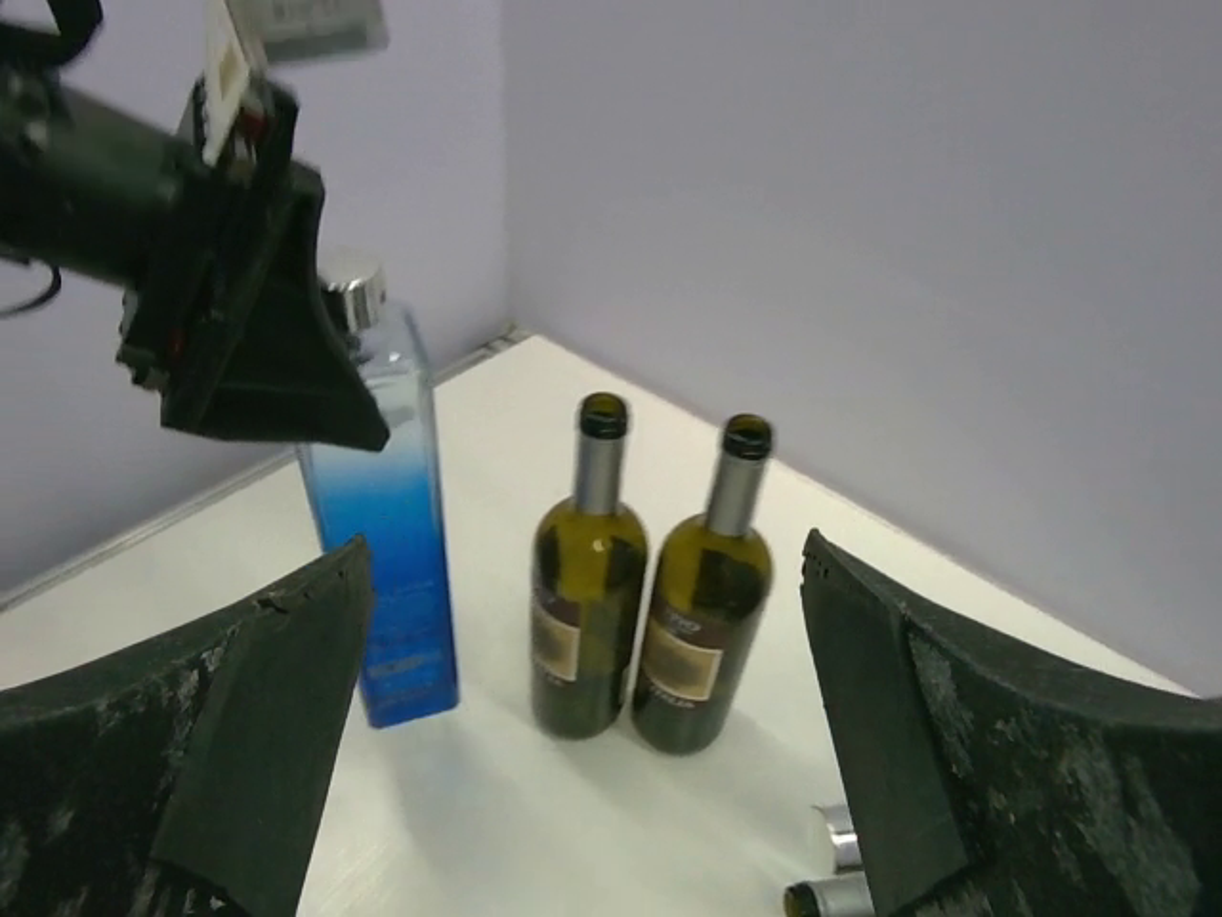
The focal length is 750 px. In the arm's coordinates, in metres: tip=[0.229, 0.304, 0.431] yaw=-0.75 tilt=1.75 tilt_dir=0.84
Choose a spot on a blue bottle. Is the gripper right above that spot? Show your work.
Blue bottle: at (379, 495)
Going straight down, the gripper lands: below the image
Offset right in the image: about -0.093 m
Offset up in the image: about 0.160 m
Image right, in the arm's axes = (cos(yaw), sin(yaw)) = (cos(-0.75), sin(-0.75)) = (0.732, -0.682)
Image up, in the arm's axes = (-sin(yaw), cos(yaw)) = (0.682, 0.732)
Move = offset right * image right + offset up * image up = -0.093 * (0.732, -0.682) + 0.160 * (0.682, 0.732) = (0.041, 0.181) m
New position = tip + move = (0.229, 0.304) + (0.041, 0.181) = (0.270, 0.485) m
Distance to move = sqrt(0.041^2 + 0.181^2) = 0.186 m
Lined up (within 0.02 m)? 0.186 >= 0.02, so no
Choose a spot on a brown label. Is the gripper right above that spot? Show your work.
Brown label: at (680, 650)
Going straight down, the gripper lands: below the image
Offset right in the image: about 0.070 m
Offset up in the image: about 0.189 m
Image right, in the arm's axes = (cos(yaw), sin(yaw)) = (cos(-0.75), sin(-0.75)) = (0.732, -0.682)
Image up, in the arm's axes = (-sin(yaw), cos(yaw)) = (0.682, 0.732)
Move = offset right * image right + offset up * image up = 0.070 * (0.732, -0.682) + 0.189 * (0.682, 0.732) = (0.180, 0.091) m
New position = tip + move = (0.229, 0.304) + (0.180, 0.091) = (0.409, 0.395) m
Distance to move = sqrt(0.180^2 + 0.091^2) = 0.202 m
Lined up (within 0.02 m)? 0.202 >= 0.02, so no
